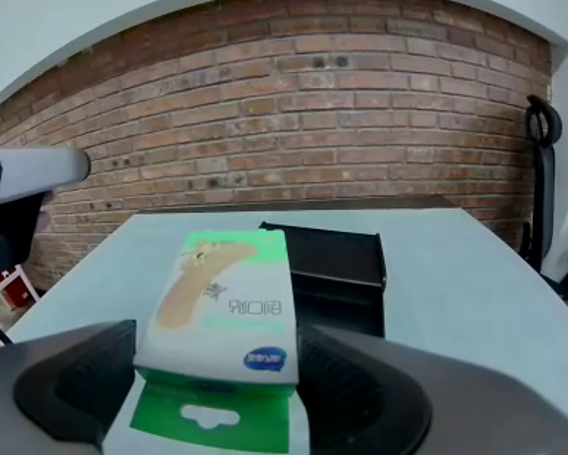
Does point 226,207 lie farther from the camera than point 195,273? Answer yes or no.

Yes.

Is the open black box at 332,263 nearer to the camera than point 414,115, or the other way round?

The open black box at 332,263.

I need the actual distance from point 389,350 to the open black box at 332,263, not the on-screen one.

341 mm.

What is the distance between the camera and point 122,65?

505 mm.

which of point 389,350 and point 49,46 does the camera see from farther away

Point 49,46.

Looking at this photo, what's the depth of point 402,332?

335 mm.

